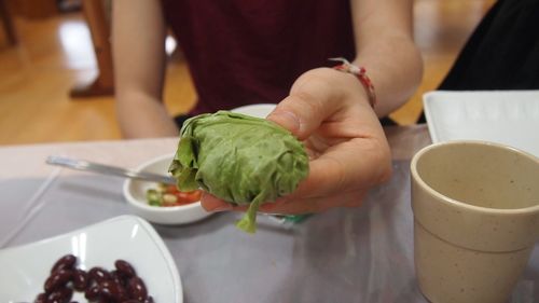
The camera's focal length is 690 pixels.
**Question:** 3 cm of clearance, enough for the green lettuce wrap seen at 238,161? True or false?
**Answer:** False

